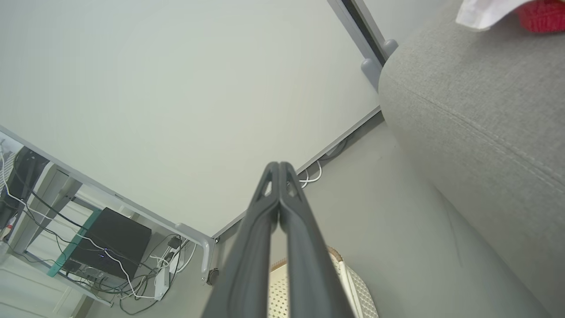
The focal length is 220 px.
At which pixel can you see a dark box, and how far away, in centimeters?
(110,242), 160.9 centimeters

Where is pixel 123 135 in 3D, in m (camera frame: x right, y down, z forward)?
(-0.515, -0.071, 0.697)

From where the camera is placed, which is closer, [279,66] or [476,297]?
[476,297]

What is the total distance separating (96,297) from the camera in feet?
4.96

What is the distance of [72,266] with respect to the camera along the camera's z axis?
1.38 metres

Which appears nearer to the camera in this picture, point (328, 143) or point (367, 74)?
point (367, 74)

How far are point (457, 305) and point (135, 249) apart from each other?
2174 millimetres

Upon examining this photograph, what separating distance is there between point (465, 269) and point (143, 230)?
7.748 ft

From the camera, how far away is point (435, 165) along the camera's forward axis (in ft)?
0.96

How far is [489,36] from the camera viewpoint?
0.22 metres

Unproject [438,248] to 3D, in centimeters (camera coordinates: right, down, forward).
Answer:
(33.6, 19.4, 44.4)

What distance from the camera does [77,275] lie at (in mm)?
1425

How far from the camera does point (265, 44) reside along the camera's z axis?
59.6 cm

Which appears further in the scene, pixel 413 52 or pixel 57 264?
pixel 57 264

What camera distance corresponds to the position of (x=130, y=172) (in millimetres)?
775

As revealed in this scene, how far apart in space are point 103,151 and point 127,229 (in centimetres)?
151.4

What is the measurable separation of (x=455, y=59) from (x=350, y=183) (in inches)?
20.52

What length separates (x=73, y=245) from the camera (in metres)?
1.38
